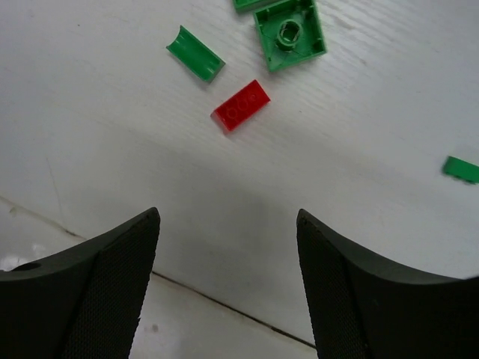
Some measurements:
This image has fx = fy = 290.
Input: If the small glossy red brick at (248,101) were turned to face the small green brick at (454,167), would it be facing to the left or right in the photo?
Output: Right.
Input: If pixels are streamed from the bottom row upward, does the small glossy red brick at (248,101) arrive after the small green brick at (454,167)?
Output: Yes.
Input: Is the pixel column number of the small green brick at (454,167) higher than that of the image's centre column?
Output: Yes.
Input: If the gripper ignored the item closer to the image's top edge, which of the small green brick at (454,167) or the small glossy red brick at (248,101) would it pick?
Output: The small green brick.
